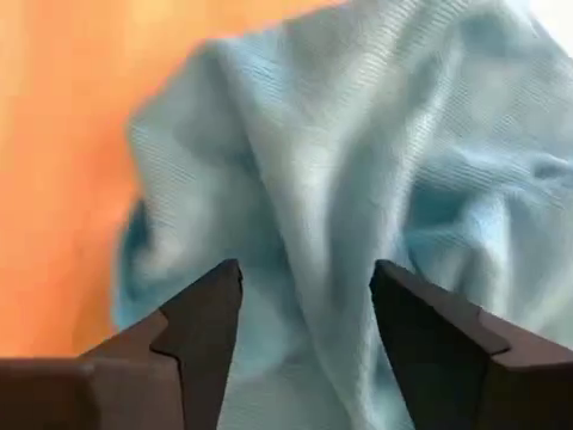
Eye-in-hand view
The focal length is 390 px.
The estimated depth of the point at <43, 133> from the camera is 140 millimetres.
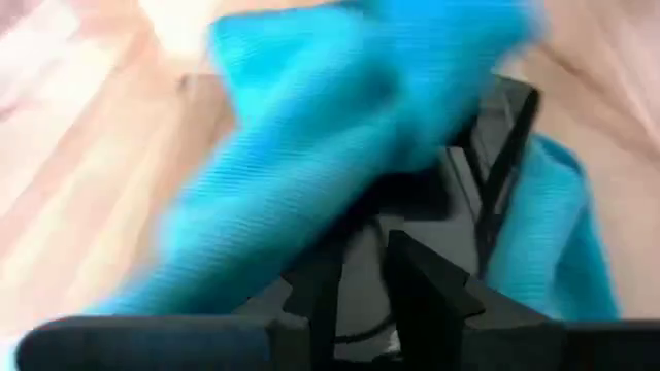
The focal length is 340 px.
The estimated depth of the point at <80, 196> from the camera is 135 millimetres.
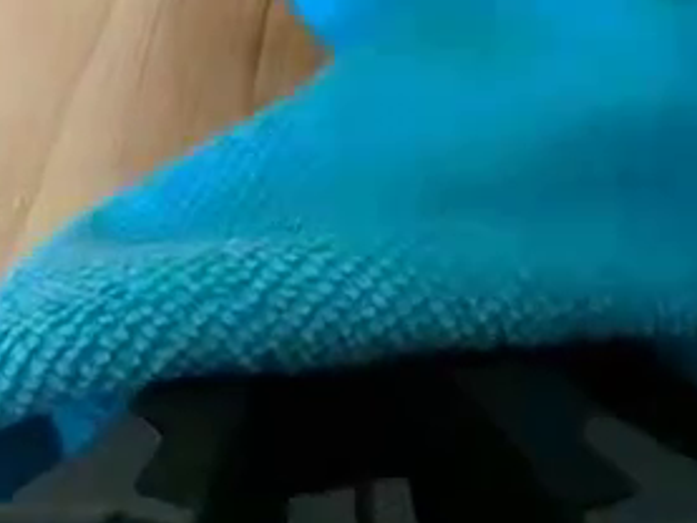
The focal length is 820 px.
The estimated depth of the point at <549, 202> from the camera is 94 millimetres.
